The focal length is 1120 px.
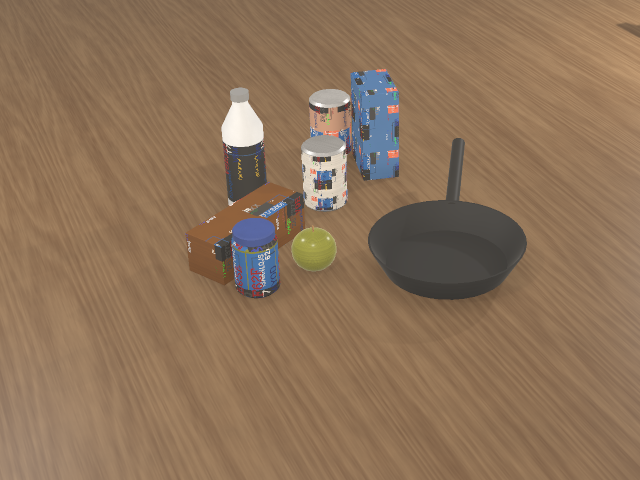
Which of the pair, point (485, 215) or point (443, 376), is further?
point (485, 215)

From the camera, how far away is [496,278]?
5.329 feet

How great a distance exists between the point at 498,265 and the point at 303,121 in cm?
61.7

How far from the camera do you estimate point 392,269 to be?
163.6 centimetres

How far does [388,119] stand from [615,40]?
80.4cm

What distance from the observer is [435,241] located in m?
1.77

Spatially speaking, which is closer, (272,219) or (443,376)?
(443,376)

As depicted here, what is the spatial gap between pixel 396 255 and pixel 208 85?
2.533 feet

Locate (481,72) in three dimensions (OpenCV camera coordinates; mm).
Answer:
(337, -350, 2341)

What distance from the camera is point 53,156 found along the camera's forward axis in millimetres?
2086

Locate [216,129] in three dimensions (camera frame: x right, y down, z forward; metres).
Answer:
(-0.199, -0.213, 2.158)

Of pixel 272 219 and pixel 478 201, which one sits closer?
pixel 272 219

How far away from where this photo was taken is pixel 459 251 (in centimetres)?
174.7

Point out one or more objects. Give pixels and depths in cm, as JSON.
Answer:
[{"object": "can", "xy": [324, 173], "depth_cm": 183.2}, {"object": "box", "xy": [375, 124], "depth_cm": 190.7}]

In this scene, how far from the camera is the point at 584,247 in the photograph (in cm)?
175.0

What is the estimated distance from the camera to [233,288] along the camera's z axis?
1690 mm

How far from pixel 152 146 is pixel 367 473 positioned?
964 mm

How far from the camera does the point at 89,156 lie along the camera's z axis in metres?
2.08
